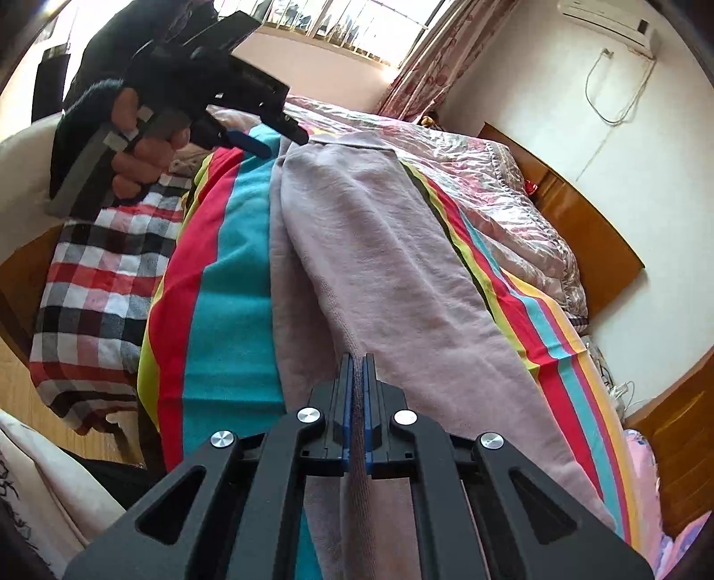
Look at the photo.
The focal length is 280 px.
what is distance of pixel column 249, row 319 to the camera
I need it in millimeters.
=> Pixel column 249, row 319 sits about 167mm away.
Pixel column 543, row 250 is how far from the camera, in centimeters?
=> Depth: 100.3cm.
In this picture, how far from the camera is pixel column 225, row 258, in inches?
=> 7.3in.
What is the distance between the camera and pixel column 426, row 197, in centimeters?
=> It's 38.9cm away.
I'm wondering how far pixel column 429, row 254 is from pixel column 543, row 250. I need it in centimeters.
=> Approximately 105.8cm.
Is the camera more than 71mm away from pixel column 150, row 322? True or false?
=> True.
